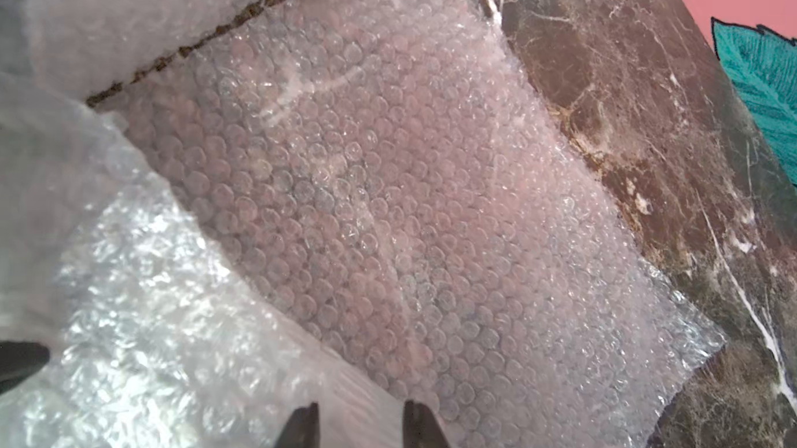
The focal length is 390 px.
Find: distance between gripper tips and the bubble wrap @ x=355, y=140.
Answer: 0.131m
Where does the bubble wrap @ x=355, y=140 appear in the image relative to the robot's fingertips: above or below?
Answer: above
